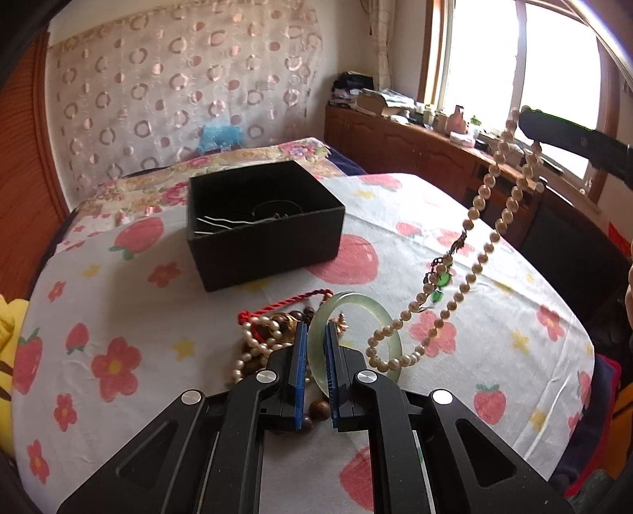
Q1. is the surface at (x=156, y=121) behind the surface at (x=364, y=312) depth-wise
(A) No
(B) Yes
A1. B

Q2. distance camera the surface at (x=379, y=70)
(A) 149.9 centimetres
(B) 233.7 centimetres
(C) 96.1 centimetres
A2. A

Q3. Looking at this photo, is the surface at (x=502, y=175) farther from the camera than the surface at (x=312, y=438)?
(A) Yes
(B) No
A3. A

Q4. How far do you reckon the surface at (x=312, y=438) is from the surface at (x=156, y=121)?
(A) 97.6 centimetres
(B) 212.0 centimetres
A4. B

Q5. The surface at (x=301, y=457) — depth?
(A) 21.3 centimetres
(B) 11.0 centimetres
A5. B

